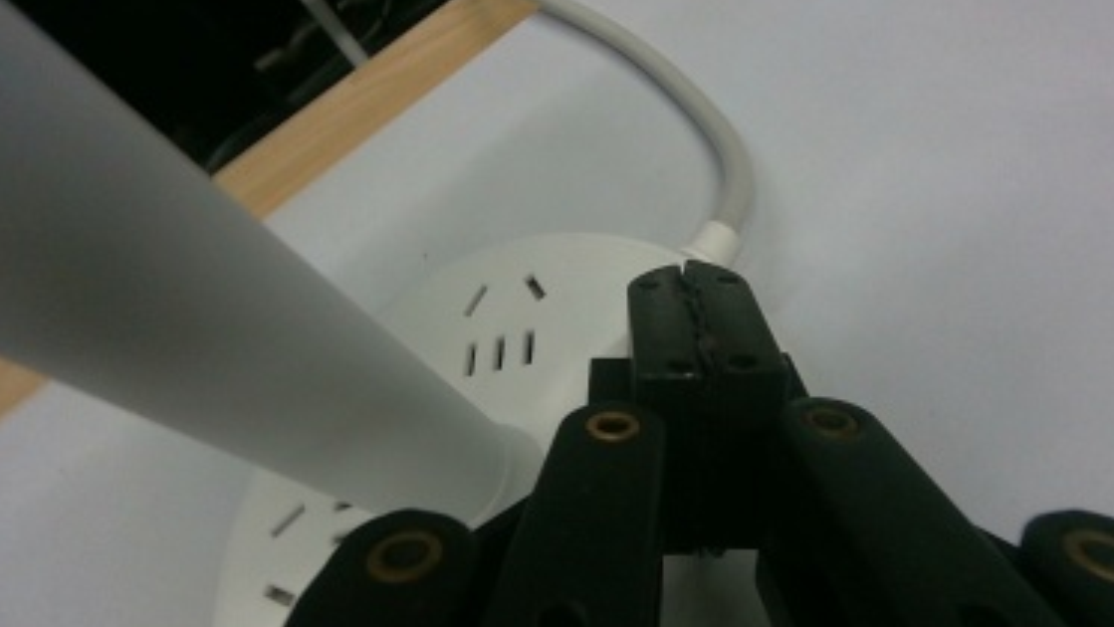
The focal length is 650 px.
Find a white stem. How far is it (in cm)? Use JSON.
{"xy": [183, 332], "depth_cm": 5.9}
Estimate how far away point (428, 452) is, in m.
0.089
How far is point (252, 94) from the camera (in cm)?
143.5
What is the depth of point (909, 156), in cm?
15.5
